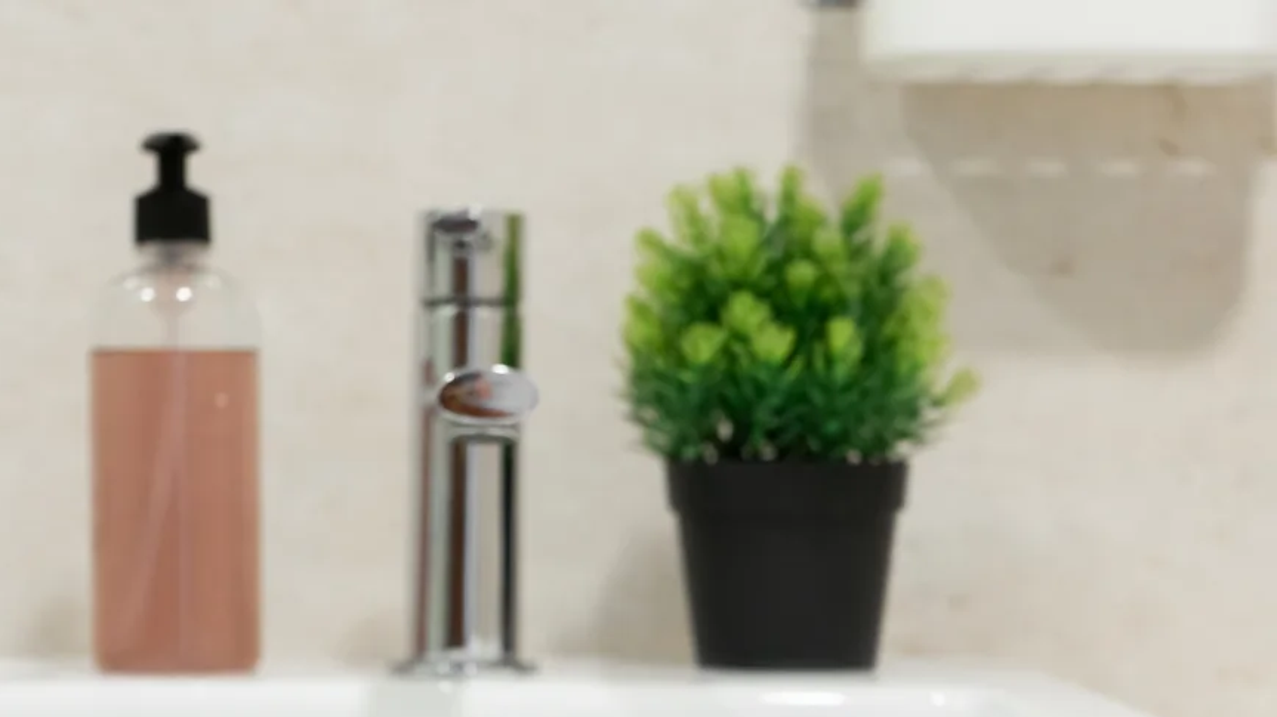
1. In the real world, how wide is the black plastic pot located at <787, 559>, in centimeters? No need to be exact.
7cm.
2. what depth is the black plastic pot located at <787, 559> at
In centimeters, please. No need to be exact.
87cm.
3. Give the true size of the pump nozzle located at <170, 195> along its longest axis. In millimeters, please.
35mm.
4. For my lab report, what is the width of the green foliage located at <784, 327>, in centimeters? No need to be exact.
12cm.
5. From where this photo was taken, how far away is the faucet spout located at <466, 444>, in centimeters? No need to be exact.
88cm.
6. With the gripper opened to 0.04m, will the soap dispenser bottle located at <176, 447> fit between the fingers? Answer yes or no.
No.
